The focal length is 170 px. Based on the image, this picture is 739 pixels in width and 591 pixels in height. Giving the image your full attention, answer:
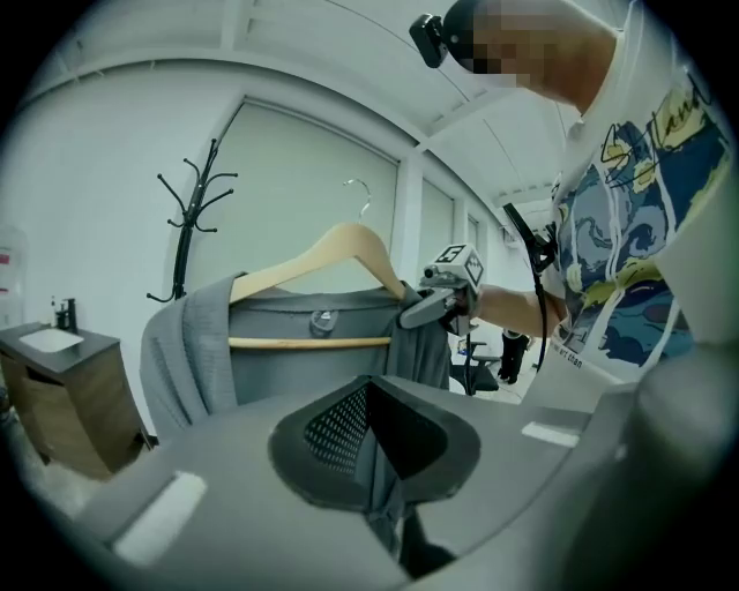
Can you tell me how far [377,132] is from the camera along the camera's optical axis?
1.066 metres

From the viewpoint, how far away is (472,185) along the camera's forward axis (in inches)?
62.50

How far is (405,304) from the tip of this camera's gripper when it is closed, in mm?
166

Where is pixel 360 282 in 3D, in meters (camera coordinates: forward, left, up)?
(1.234, 0.065, 0.081)

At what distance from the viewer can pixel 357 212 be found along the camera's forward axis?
1190 millimetres

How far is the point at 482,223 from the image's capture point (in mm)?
2100

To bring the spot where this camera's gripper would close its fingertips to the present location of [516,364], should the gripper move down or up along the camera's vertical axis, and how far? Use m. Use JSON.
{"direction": "down", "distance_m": 0.777}

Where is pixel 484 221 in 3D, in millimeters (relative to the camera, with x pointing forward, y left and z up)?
(2071, -1590, 1012)

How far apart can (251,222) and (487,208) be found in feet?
8.857

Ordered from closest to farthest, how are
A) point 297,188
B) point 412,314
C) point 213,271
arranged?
point 412,314 < point 213,271 < point 297,188

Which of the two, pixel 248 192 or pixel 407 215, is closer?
pixel 248 192

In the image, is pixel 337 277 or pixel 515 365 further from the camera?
pixel 515 365

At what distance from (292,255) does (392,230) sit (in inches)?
31.49

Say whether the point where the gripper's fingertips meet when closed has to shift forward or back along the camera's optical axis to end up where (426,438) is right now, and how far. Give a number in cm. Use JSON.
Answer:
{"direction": "back", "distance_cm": 5.3}

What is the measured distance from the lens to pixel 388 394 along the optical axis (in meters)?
0.084

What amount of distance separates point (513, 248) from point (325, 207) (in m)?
3.174

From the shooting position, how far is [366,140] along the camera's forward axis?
44.96 inches

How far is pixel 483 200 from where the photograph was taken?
1.752m

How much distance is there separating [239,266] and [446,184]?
1956 millimetres

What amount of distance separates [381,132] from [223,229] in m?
1.301

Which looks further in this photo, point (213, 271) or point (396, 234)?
point (396, 234)

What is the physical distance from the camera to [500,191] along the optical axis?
1.649m

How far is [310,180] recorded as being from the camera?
994 millimetres

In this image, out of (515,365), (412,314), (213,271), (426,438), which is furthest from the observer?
(515,365)

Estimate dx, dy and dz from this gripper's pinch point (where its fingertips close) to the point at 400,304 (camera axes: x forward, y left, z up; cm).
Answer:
(15.3, -3.8, 3.7)

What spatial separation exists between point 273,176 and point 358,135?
765mm

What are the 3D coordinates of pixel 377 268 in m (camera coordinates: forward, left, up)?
(0.235, -0.009, 0.034)
